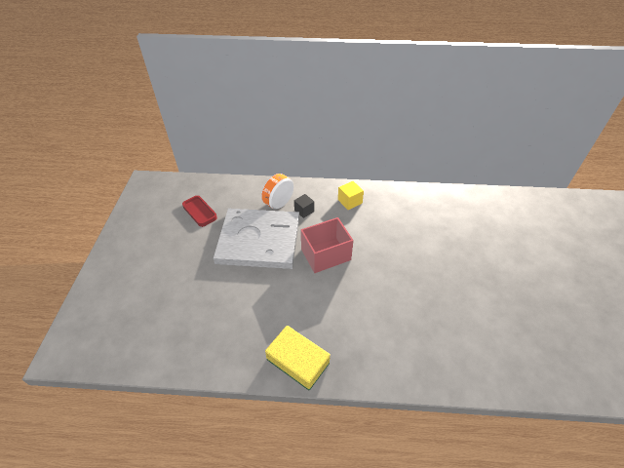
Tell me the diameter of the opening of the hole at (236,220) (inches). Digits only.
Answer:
1.0
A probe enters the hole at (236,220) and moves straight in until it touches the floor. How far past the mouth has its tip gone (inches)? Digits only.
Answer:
0.2
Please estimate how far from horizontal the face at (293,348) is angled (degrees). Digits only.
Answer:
0
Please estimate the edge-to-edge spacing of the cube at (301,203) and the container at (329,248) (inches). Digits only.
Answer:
3.5
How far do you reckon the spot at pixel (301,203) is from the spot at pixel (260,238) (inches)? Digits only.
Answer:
5.4
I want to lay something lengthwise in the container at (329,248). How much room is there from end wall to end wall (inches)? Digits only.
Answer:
3.3
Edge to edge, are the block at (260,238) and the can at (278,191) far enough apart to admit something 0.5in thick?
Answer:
nope
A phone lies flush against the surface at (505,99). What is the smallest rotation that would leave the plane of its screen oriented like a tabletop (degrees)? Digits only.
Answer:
90
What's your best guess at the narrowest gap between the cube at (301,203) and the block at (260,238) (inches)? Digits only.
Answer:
0.3
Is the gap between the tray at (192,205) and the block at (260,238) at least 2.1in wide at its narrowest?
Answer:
nope
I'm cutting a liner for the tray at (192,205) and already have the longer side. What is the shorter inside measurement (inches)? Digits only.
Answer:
1.6
